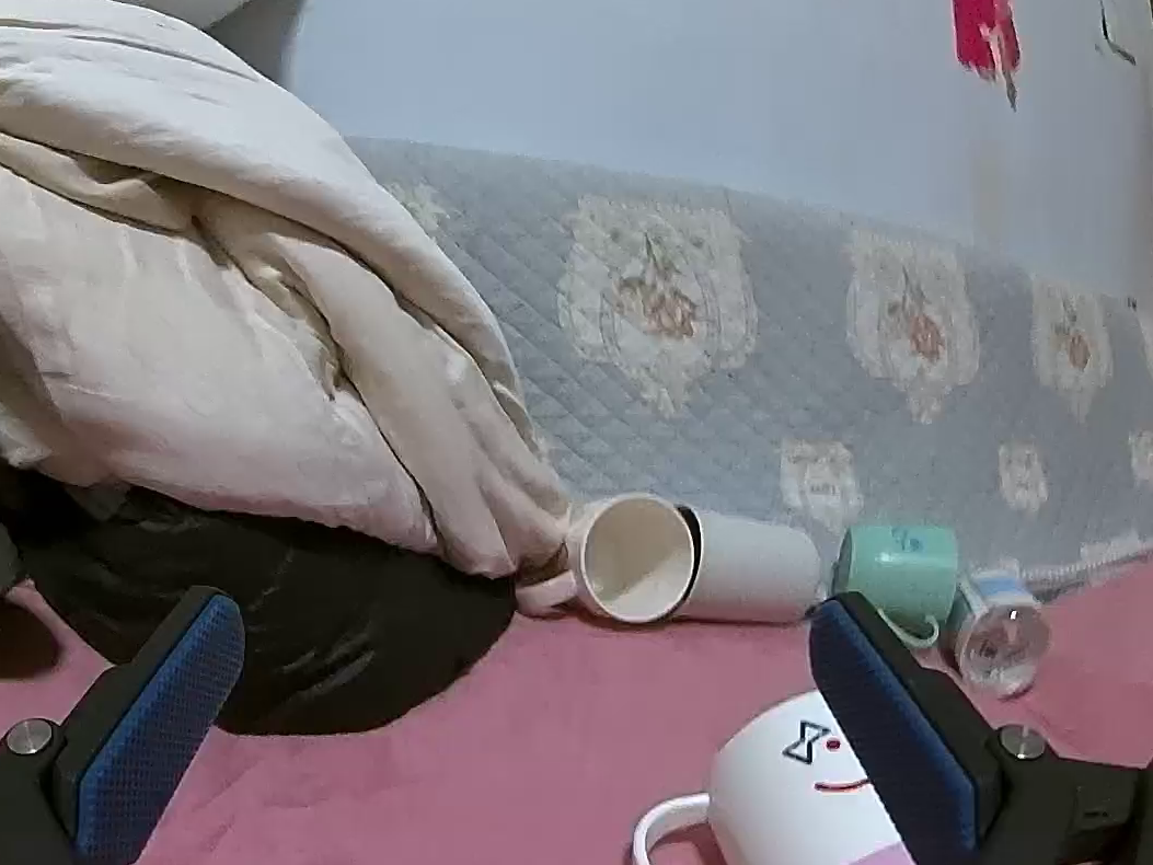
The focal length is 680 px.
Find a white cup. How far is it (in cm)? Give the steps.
Position in the image: (643, 558)
Endpoints: (664, 616), (675, 506)
Size in the image = sqrt((675 - 664)^2 + (616 - 506)^2) = 111 px
True size ≈ 7.3 cm
Depth = focal length * true size / size in the image = 680 * 7.3 / 111 = 44.7 cm
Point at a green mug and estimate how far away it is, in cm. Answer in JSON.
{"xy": [904, 568], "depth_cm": 43.7}
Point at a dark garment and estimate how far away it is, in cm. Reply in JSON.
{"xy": [357, 627], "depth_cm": 28.2}
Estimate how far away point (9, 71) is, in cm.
20.5
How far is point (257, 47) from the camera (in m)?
0.637
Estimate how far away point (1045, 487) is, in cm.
60.7
